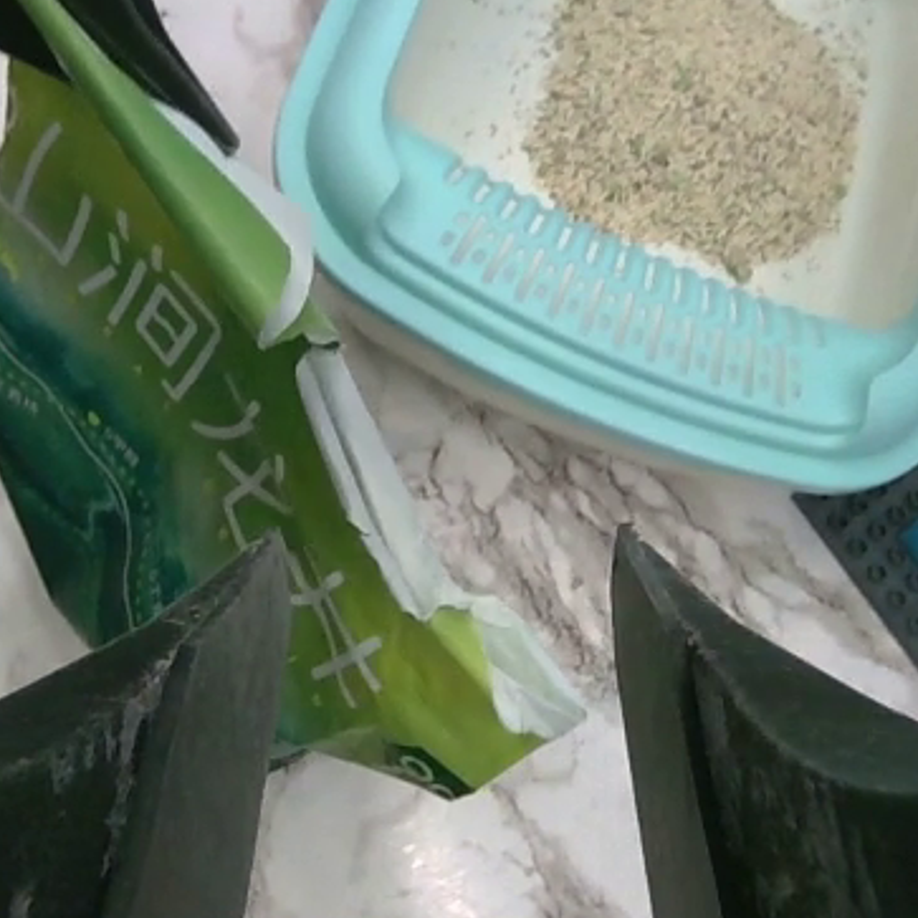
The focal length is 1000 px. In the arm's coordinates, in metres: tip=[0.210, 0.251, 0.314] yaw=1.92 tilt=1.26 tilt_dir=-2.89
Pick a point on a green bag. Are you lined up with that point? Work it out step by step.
Green bag: at (170, 410)
Going straight down, the gripper lands at: (353, 664)
Offset right in the picture ≈ -0.050 m
Offset up in the picture ≈ 0.066 m
Picture right, in the arm's axes = (cos(yaw), sin(yaw)) = (cos(1.92), sin(1.92)) = (-0.342, 0.940)
Picture up, in the arm's axes = (-sin(yaw), cos(yaw)) = (-0.940, -0.342)
Move = offset right · picture right + offset up · picture up = -0.050 · (-0.342, 0.940) + 0.066 · (-0.940, -0.342) = (-0.045, -0.070) m
New position = tip + move = (0.210, 0.251) + (-0.045, -0.070) = (0.165, 0.181) m
Distance to move = √((-0.045)² + (-0.070)²) = 0.083 m
Lined up (within 0.02 m)? 0.083 ≥ 0.02, so no
